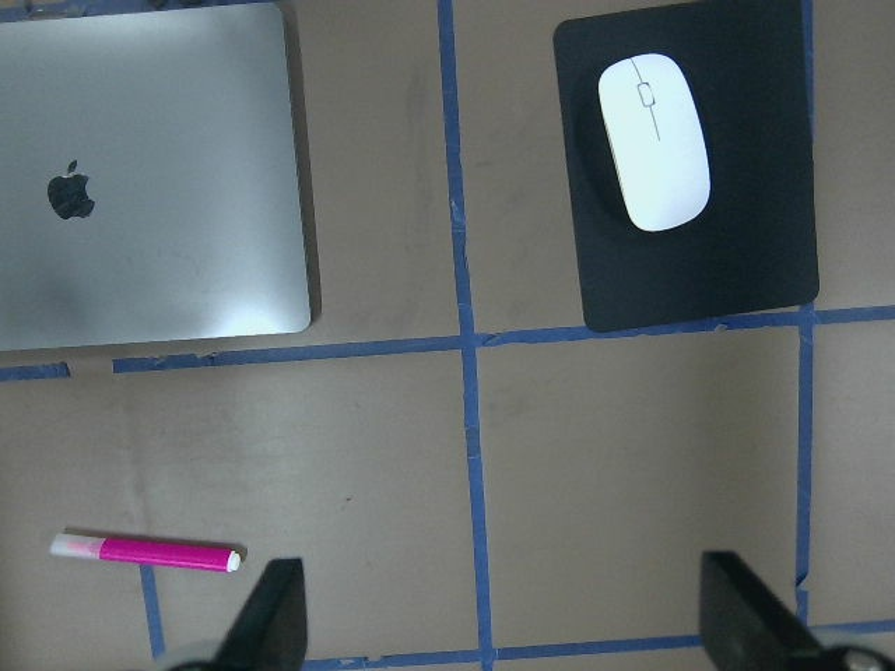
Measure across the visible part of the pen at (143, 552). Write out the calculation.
True size ~ 13.6 cm
Opposite edges: (52, 544), (239, 561)
Size in pixels = sqrt((239 - 52)**2 + (561 - 544)**2) = 188 px
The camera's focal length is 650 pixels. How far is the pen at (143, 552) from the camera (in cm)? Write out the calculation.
Depth = focal length * true size / size in pixels = 650 * 13.6 / 188 = 47.0 cm
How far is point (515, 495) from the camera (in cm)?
47.1
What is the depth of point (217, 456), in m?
0.465
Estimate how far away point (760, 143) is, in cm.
43.6
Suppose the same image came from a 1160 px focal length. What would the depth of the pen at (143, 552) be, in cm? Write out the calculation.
Depth = focal length * true size / size in pixels = 1160 * 13.6 / 188 = 83.9 cm
